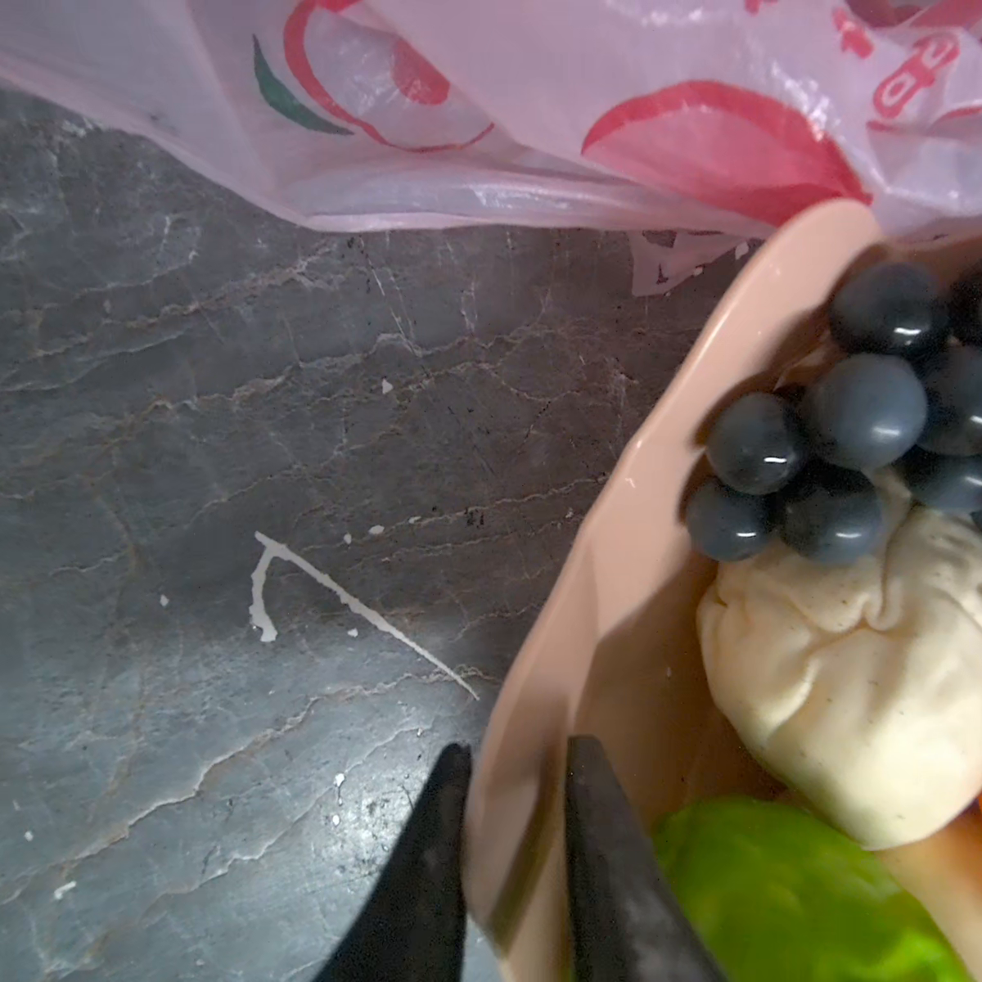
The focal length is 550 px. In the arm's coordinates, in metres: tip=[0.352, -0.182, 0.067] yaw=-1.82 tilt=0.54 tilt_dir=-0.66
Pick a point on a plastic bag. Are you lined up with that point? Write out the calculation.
Plastic bag: pixel (741, 79)
Going straight down, the gripper lands at: (510, 794)
Error right in the image ≈ 0.027 m
Error up in the image ≈ 0.103 m
Image right, in the arm's axes = (cos(yaw), sin(yaw)) = (cos(-1.82), sin(-1.82)) = (-0.247, -0.969)
Image up, in the arm's axes = (-sin(yaw), cos(yaw)) = (0.969, -0.247)
Move = error right · image right + error up · image up = 0.027 · (-0.247, -0.969) + 0.103 · (0.969, -0.247) = (0.093, -0.052) m
New position = tip + move = (0.352, -0.182) + (0.093, -0.052) = (0.445, -0.234) m
Length of the move = √(0.093² + (-0.052)²) = 0.107 m
Lined up (within 0.02 m)? 0.107 ≥ 0.02, so no
